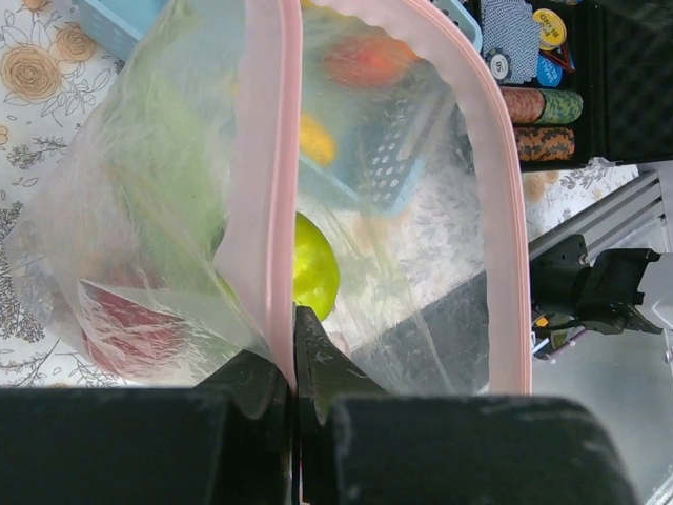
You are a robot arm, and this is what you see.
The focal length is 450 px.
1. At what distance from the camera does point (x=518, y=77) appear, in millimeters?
541 mm
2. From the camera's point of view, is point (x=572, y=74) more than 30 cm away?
yes
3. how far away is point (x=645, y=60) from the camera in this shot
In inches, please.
22.9 in
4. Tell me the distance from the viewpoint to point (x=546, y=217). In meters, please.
0.622 m
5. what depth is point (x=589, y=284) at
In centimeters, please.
51.8 cm
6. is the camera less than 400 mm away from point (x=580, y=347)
no
